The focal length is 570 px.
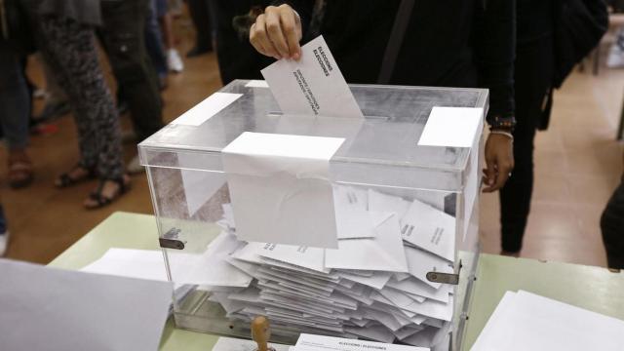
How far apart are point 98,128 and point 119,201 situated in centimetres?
36

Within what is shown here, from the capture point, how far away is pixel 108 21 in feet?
7.87

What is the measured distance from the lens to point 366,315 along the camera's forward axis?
0.75m

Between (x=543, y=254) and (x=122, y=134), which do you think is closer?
(x=543, y=254)

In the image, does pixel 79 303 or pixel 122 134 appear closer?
pixel 79 303

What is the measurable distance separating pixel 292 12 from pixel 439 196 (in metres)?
0.34

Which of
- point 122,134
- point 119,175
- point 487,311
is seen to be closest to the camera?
point 487,311

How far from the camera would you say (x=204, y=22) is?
501 cm

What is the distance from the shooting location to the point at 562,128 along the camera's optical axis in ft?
10.4

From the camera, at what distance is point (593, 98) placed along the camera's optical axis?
362 centimetres

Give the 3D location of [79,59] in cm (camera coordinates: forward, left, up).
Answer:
(232, 94, 47)

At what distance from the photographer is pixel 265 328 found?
66 centimetres

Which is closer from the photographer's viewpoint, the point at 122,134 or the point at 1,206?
the point at 1,206

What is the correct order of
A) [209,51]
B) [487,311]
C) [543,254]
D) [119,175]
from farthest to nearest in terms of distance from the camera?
1. [209,51]
2. [119,175]
3. [543,254]
4. [487,311]

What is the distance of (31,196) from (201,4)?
258cm

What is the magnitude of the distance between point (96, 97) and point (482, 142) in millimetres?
1983

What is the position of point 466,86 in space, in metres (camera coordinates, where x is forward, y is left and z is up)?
(1.20, -0.32, 0.19)

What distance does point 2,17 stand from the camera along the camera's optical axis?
2.41 m

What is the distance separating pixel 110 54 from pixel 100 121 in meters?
0.31

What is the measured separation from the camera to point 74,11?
2180 mm

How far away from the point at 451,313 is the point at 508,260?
0.93 ft

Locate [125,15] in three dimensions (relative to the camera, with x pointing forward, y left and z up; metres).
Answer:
(2.41, 0.78, 0.67)

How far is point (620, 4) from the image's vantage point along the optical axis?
11.8 ft
